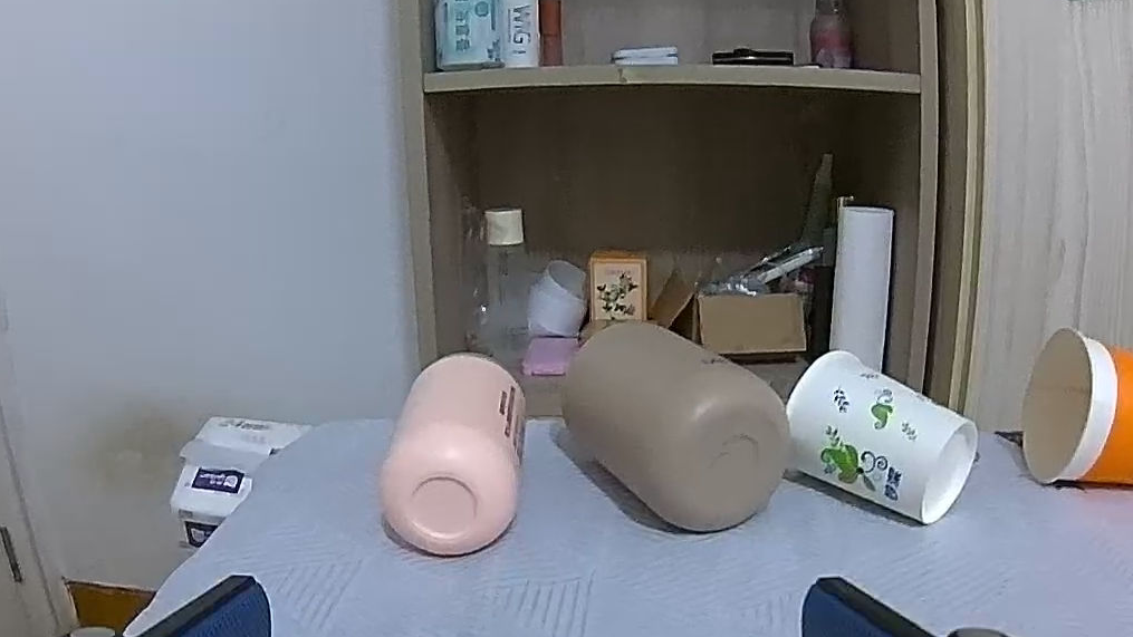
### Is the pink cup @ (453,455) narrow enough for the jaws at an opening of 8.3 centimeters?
Yep.

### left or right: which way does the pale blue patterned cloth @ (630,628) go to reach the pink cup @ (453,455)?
left

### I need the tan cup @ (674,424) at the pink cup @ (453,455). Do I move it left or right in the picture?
left

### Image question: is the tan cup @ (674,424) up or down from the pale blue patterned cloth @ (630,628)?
up

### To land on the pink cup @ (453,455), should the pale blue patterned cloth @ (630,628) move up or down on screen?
up

